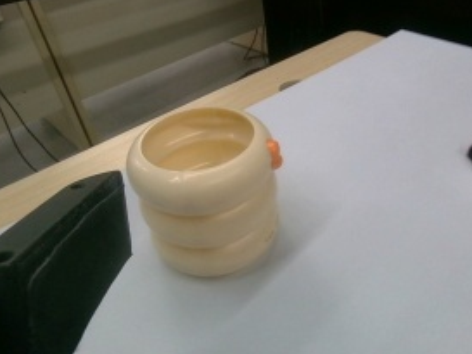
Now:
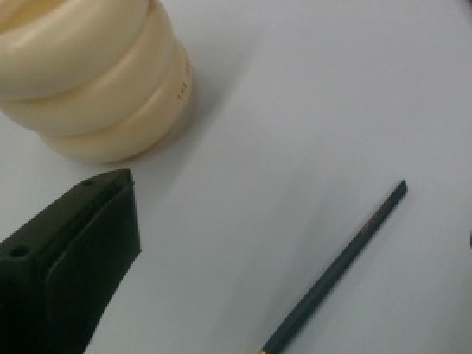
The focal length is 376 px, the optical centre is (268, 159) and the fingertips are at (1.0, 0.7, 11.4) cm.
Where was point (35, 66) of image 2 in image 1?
[189, 194]
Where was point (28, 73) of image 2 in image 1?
[182, 197]
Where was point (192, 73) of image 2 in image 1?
[278, 226]
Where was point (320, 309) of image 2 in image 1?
out of view
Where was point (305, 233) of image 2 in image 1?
out of view
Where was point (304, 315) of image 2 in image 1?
out of view
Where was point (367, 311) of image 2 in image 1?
out of view
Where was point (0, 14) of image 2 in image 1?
[166, 150]
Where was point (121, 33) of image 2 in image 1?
[250, 189]
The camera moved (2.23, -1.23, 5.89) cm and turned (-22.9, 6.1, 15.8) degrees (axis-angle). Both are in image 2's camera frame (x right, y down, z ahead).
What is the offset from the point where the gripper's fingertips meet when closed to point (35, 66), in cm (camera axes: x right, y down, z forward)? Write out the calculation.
Same point in image 1: (189, 194)
Lens distortion: small
Without the rotation = (189, 194) rotated by (22.9, -6.1, -15.8) degrees = (135, 69)
Disparity in x = 135 - 35 = 100 px
Pixels from centre = 135 - 268 = -133 px
Depth = (focal length × move right - pixels from centre × move ahead) / disparity = (376 × 2.23 - (-133) × 5.89) / 100 = (838.48 - (-783.37)) / 100 = 1621.85 / 100 = 16.2 cm
Right of the camera = (x - centre x) × depth / focal length = (35 - 268) × 16.2 / 376 = -10.0 cm
Down from the camera = (y - centre y) × depth / focal length = (66 - 159) × 16.2 / 376 = -4.0 cm
From the fingertips = (right, down, depth) - fingertips = (-10.0, -4.0, 16.2) - (1.0, 0.7, 11.4) = (-11.0, -4.7, 4.8) cm
Between the fingers? no
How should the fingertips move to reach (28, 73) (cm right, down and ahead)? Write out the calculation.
Same point in image 1: (182, 197)
Lens distortion: small
Without the rotation = (182, 197) rotated by (22.9, -6.1, -15.8) degrees = (129, 74)
Disparity in x = 129 - 28 = 101 px
Pixels from centre = 129 - 268 = -139 px
Depth = (focal length × move right - pixels from centre × move ahead) / disparity = (376 × 2.23 - (-139) × 5.89) / 101 = (838.48 - (-818.71)) / 101 = 1657.19 / 101 = 16.4 cm
Right of the camera = (x - centre x) × depth / focal length = (28 - 268) × 16.4 / 376 = -10.5 cm
Down from the camera = (y - centre y) × depth / focal length = (73 - 159) × 16.4 / 376 = -3.8 cm
From the fingertips = (right, down, depth) - fingertips = (-10.5, -3.8, 16.4) - (1.0, 0.7, 11.4) = (-11.5, -4.5, 5.0) cm
Between the fingers? no
